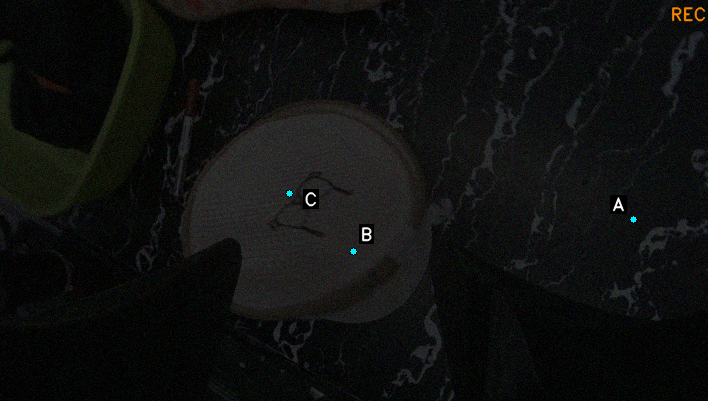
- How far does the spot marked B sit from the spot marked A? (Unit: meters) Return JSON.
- {"value_m": 0.252}
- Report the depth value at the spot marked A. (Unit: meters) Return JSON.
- {"value_m": 0.301}
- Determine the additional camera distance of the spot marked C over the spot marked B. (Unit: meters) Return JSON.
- {"value_m": 0.034}
